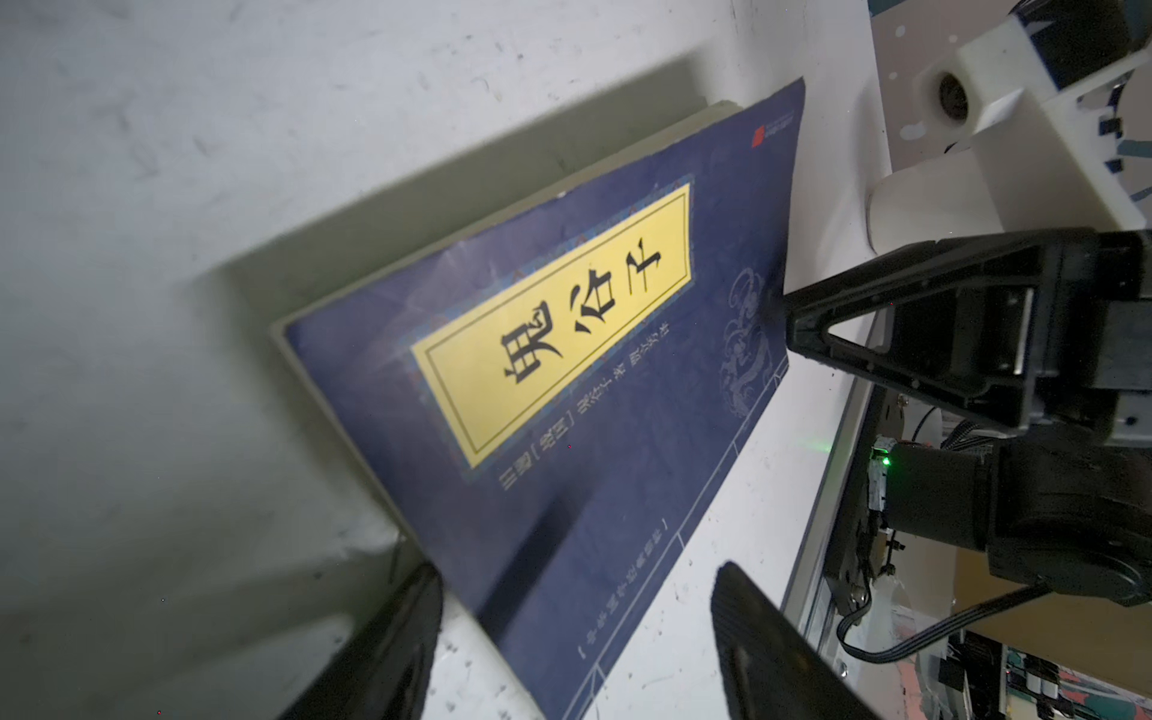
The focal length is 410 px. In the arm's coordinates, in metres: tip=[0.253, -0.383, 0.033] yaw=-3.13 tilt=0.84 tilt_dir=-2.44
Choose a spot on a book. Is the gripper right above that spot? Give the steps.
Book: at (546, 373)
Spot straight below the gripper: (535, 563)
Error right in the image ≈ -0.002 m
Error up in the image ≈ 0.046 m
Image right, in the arm's axes = (cos(yaw), sin(yaw)) = (cos(-3.13), sin(-3.13)) = (-1.000, -0.012)
Image up, in the arm's axes = (-sin(yaw), cos(yaw)) = (0.012, -1.000)
Move = error right · image right + error up · image up = -0.002 · (-1.000, -0.012) + 0.046 · (0.012, -1.000) = (0.003, -0.046) m
Goal = tip + move = (0.253, -0.383) + (0.003, -0.046) = (0.256, -0.429) m
Distance to move = √(0.003² + (-0.046)²) = 0.046 m
Lined up (within 0.02 m)? 0.046 ≥ 0.02, so no
